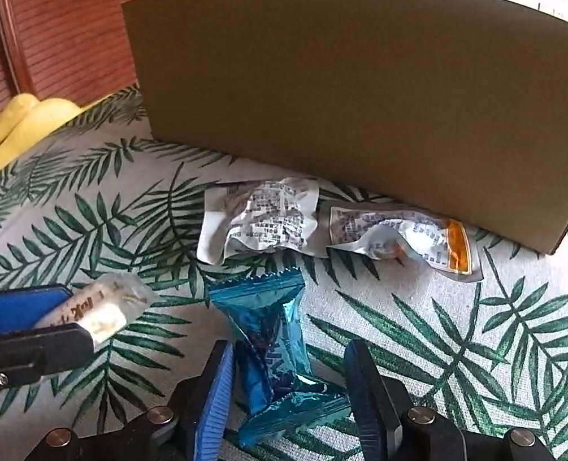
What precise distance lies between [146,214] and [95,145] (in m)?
0.147

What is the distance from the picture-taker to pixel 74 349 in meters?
0.104

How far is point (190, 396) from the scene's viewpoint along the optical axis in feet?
0.272

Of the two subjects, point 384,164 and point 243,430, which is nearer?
point 243,430

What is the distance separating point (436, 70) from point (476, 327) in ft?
0.375

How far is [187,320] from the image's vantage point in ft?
0.465

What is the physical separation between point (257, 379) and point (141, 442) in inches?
2.03

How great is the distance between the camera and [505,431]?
93mm

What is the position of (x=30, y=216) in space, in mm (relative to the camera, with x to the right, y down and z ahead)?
(-191, -15, 212)

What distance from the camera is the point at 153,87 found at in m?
0.235

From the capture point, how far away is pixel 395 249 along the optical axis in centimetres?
14.8

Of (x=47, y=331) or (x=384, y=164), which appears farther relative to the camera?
(x=384, y=164)

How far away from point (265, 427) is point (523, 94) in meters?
0.165

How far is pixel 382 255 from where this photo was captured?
6.10 inches

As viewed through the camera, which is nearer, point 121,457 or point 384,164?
point 121,457

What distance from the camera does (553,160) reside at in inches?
4.90

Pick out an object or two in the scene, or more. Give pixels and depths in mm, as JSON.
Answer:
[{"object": "shiny blue packet", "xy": [270, 338], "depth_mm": 115}, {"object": "yellow soft toy", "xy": [10, 140], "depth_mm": 522}, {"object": "tall brown cardboard box", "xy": [372, 101], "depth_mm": 161}]

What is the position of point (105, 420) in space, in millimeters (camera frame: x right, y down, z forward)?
(-69, 71, 106)
